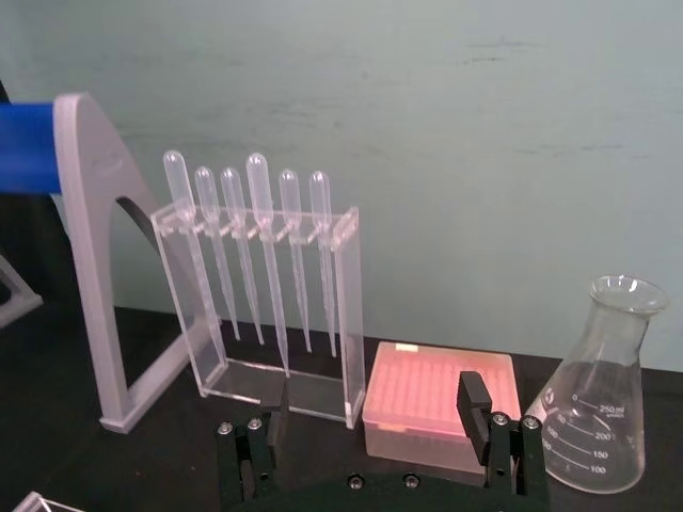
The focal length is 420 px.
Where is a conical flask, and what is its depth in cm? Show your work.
Position in the image: (598, 405)
Opposite edges: (583, 491), (611, 275)
Size in pixels = √((611 − 583)² + (491 − 275)²) = 218 px
Actual size ≈ 15.6 cm
Depth = focal length × actual size ÷ size in pixels = 420 × 15.6 ÷ 218 = 30.1 cm
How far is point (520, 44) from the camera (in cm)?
55.7
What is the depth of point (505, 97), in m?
0.592
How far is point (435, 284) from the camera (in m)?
0.769
